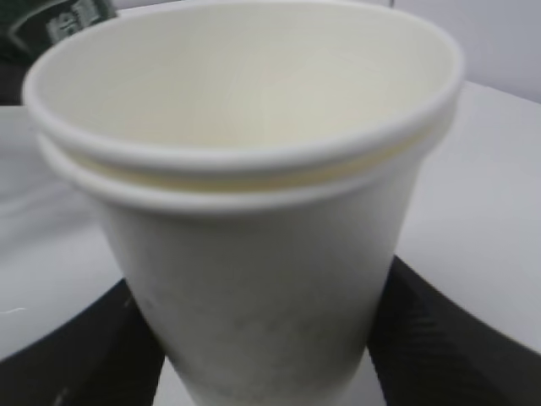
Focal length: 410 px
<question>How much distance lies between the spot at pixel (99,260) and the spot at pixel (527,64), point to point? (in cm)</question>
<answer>Around 35.8 cm, point to point.</answer>
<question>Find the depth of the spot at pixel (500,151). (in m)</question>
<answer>Its depth is about 0.289 m.</answer>
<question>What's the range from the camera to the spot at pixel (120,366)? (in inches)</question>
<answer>3.1 in or so.</answer>
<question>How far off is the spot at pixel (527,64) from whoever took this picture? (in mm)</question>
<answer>About 349 mm from the camera.</answer>
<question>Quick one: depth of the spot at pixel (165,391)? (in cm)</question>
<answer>Estimated at 15.3 cm.</answer>
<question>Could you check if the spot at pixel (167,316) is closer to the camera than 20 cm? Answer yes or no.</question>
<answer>yes</answer>
